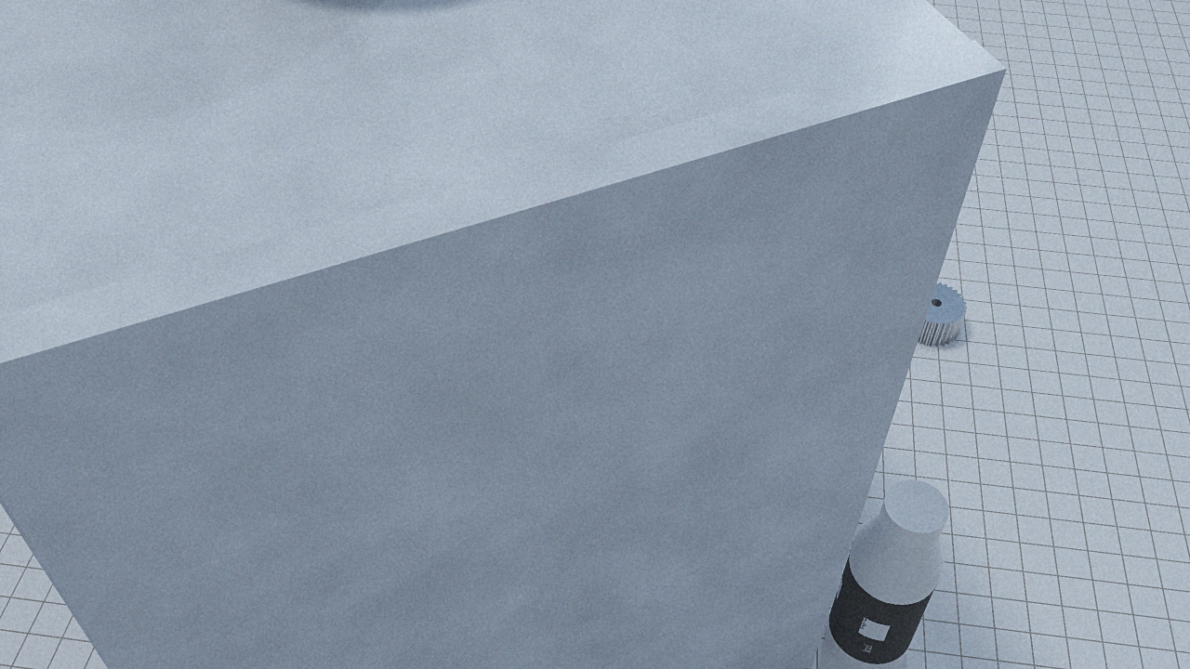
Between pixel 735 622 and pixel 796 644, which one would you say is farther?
pixel 796 644

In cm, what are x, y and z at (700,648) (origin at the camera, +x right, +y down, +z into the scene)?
(5.0, 15.0, 56.6)

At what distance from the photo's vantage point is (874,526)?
1.894ft

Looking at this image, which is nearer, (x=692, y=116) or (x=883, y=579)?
(x=692, y=116)

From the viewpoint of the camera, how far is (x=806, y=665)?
0.645m

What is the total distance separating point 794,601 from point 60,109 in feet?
1.294

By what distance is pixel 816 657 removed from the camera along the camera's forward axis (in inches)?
25.63

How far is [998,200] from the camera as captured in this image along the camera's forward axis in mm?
902

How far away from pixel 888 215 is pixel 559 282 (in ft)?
0.382

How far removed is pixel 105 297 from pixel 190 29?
0.375ft

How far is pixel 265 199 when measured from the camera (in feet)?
1.028

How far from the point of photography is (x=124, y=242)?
0.302m

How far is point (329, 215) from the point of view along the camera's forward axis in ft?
1.016

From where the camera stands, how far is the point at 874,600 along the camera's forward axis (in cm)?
58.9

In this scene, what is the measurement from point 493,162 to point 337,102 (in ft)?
0.174

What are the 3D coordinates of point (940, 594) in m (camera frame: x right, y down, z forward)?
(0.197, 0.148, 0.678)

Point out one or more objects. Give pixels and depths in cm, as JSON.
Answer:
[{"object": "bottle", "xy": [889, 578], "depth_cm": 57.4}]

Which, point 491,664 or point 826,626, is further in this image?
point 826,626
